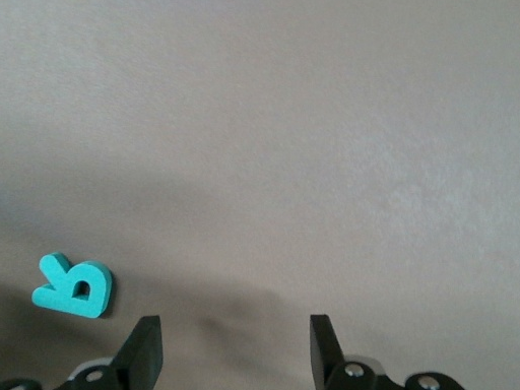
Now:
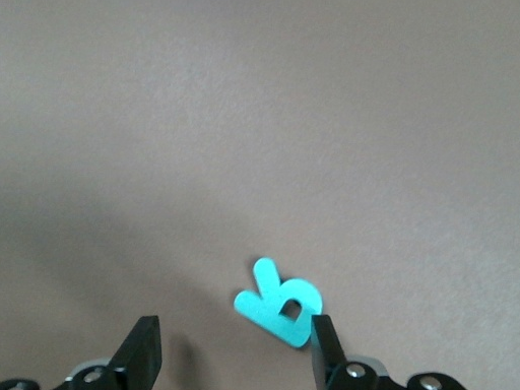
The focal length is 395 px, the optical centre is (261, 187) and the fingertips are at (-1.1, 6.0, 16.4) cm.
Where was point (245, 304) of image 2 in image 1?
[41, 297]
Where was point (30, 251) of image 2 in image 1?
out of view
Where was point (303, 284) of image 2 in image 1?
[87, 267]
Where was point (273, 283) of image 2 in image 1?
[59, 273]
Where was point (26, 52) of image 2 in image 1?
out of view
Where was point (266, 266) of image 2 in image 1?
[49, 260]
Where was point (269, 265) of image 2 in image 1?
[52, 259]
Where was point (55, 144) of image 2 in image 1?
out of view
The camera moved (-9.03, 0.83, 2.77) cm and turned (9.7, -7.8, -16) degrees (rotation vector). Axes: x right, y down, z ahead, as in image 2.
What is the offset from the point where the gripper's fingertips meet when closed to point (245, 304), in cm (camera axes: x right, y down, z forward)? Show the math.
In image 1: (41, 297)
Lens distortion: small
Without the rotation = (41, 297) rotated by (-9.7, 7.8, 16) degrees = (68, 304)
Disparity in x = 68 − 245 = -177 px
Pixels from centre = 68 − 261 = -193 px
Depth = (focal length × move right − pixels from centre × move ahead) ÷ disparity = (395 × (-9.03) − (-193) × 2.77) ÷ (-177) = (-3566.85 − (-534.61)) ÷ (-177) = -3032.24 ÷ (-177) = 17.1 cm
Right of the camera = (x − centre x) × depth ÷ focal length = (245 − 261) × 17.1 ÷ 395 = -0.7 cm
Down from the camera = (y − centre y) × depth ÷ focal length = (304 − 187) × 17.1 ÷ 395 = 5.1 cm
Offset = (right, down, depth) − fingertips = (-0.7, 5.1, 17.1) − (-1.1, 6.0, 16.4) = (0.4, -0.9, 0.7) cm
Between the fingers? maybe
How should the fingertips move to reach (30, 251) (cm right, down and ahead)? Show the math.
In image 1: out of view, so can't triangulate
Estimated depth ≈ 18.8 cm
Right of the camera = (x − centre x) × depth ÷ focal length = (30 − 261) × 18.8 ÷ 395 = -11.0 cm
Down from the camera = (y − centre y) × depth ÷ focal length = (251 − 187) × 18.8 ÷ 395 = 3.0 cm
Offset = (right, down, depth) − fingertips = (-11.0, 3.0, 18.8) − (-1.1, 6.0, 16.4) = (-9.9, -3.0, 2.4) cm
Between the fingers? no
